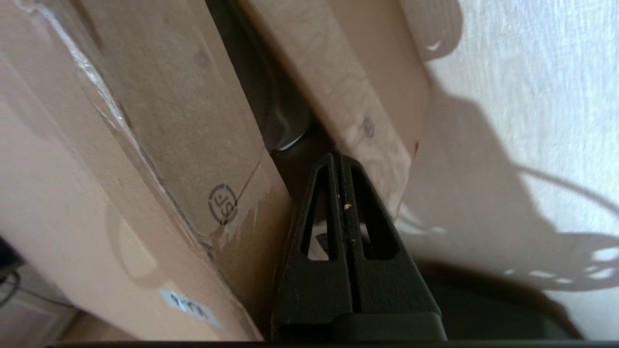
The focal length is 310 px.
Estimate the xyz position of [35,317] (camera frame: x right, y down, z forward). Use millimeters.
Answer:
(-688, 355, 769)

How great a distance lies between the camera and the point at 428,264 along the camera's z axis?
472 mm

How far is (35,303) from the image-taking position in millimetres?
770

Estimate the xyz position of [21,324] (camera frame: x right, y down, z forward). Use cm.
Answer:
(-69.8, 35.9, 74.3)

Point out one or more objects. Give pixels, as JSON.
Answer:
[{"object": "wall", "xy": [516, 84]}]

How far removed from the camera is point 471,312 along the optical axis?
0.389m

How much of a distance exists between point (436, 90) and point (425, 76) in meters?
0.019

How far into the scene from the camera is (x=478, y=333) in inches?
14.26

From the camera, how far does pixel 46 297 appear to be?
0.793 m

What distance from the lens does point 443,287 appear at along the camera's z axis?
432mm

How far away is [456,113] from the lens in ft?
0.849

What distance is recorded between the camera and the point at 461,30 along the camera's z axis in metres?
0.208
